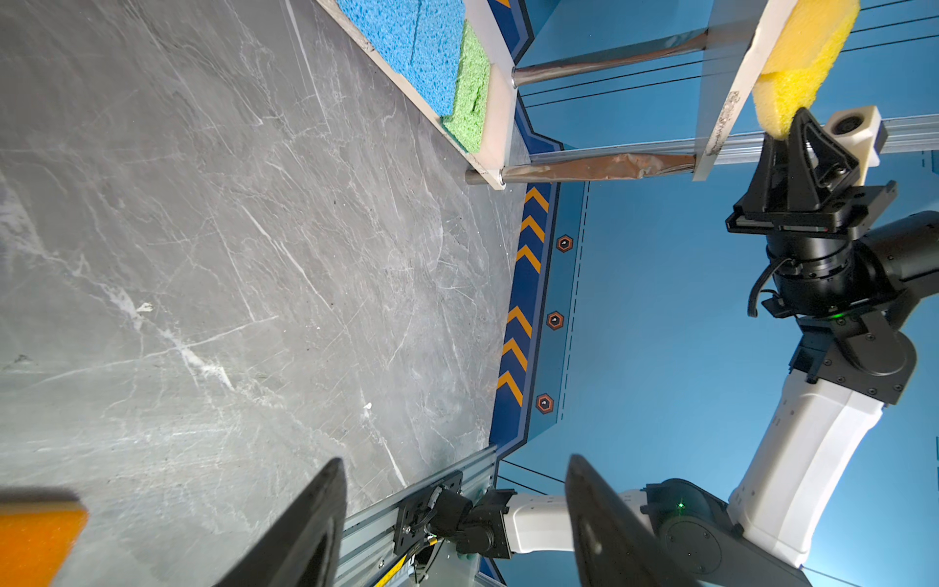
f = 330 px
**Taking the green sponge seen at (464, 123) as the fixed target, in which direction, right or left, must the yellow sponge seen at (819, 23) travel within the frame?**
left

**The green sponge seen at (464, 123) is the goal; which way does the yellow sponge seen at (819, 23) move relative to the camera: farther or closer?**
farther

**Gripper should close in on the green sponge seen at (464, 123). Down or up in the image?**
up

